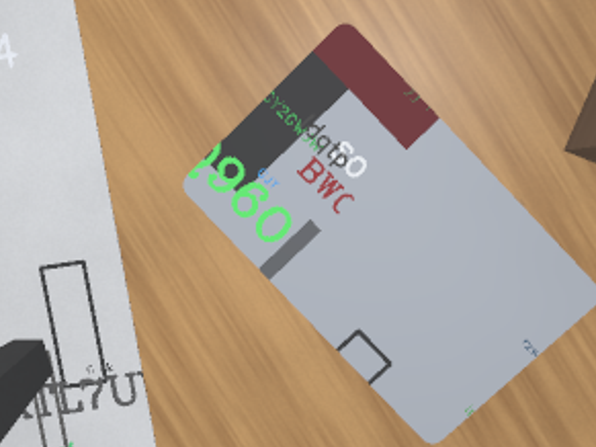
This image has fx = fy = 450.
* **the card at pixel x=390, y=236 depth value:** 4.0in
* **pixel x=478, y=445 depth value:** 4.1in
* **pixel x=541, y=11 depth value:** 3.6in
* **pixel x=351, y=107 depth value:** 4.0in
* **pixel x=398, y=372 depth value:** 4.1in
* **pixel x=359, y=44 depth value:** 3.9in
